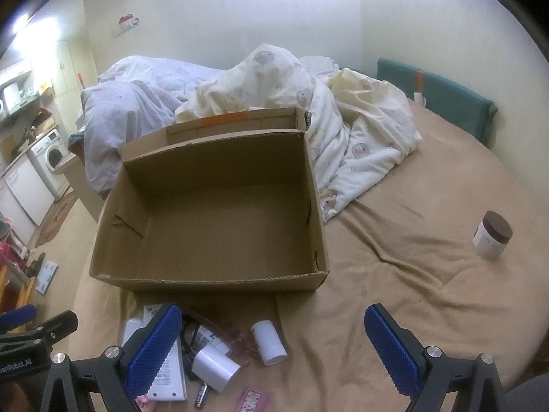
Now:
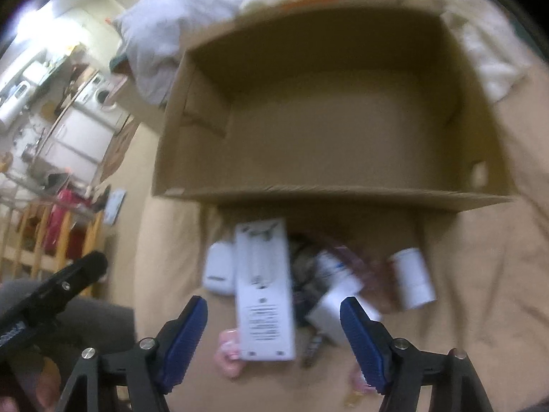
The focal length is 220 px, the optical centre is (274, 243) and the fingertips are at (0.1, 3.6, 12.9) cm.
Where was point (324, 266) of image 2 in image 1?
[202, 336]
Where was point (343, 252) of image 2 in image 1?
[216, 326]
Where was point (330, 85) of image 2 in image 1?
[224, 199]
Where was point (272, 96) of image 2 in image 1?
[182, 206]
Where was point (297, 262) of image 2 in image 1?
[185, 333]
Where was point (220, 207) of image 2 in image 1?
[135, 292]
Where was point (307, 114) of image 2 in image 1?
[203, 223]
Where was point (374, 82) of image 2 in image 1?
[257, 196]
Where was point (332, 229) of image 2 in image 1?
[210, 311]
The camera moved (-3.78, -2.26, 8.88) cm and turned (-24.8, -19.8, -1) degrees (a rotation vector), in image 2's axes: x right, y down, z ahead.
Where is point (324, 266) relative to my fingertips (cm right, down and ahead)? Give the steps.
Same point in image 1: (202, 336)
Lens distortion: too large to triangulate
Depth ≈ 17.7 cm
Right of the camera = (x - centre x) * depth / focal length = (324 - 274) * 17.7 / 220 = 4.0 cm
Down from the camera = (y - centre y) * depth / focal length = (266 - 243) * 17.7 / 220 = 1.9 cm
From the fingertips = (right, down, depth) - fingertips = (4.0, 1.9, 17.7) - (0.1, 3.6, 12.9) = (3.9, -1.7, 4.8) cm
Between the fingers? no
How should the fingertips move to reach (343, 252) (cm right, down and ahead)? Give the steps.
Same point in image 1: (216, 326)
Lens distortion: too large to triangulate
Depth ≈ 18.3 cm
Right of the camera ≈ 5.9 cm
Down from the camera ≈ 0.7 cm
From the fingertips = (right, down, depth) - fingertips = (5.9, 0.7, 18.3) - (0.1, 3.6, 12.9) = (5.8, -2.9, 5.4) cm
Between the fingers? no
